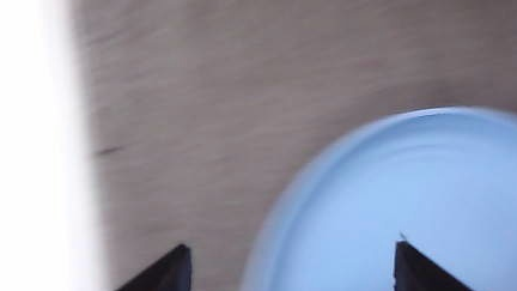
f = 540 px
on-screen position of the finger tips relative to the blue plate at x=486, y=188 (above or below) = Below.
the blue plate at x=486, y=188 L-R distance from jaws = Right by 10 centimetres.
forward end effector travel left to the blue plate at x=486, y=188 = 14 centimetres.
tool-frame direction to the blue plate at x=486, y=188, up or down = Down.
